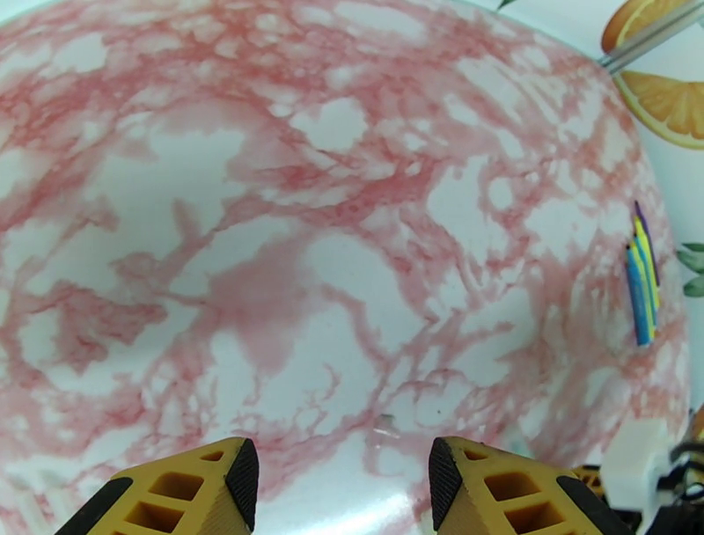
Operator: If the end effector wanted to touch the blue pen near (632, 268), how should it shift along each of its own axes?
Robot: 32.5 cm right; 6.0 cm down; 22.7 cm forward
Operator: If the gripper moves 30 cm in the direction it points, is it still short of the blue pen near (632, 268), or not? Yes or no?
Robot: no
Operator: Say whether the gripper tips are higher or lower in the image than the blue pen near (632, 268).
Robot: lower
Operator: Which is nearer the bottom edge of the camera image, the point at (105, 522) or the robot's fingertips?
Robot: the point at (105, 522)
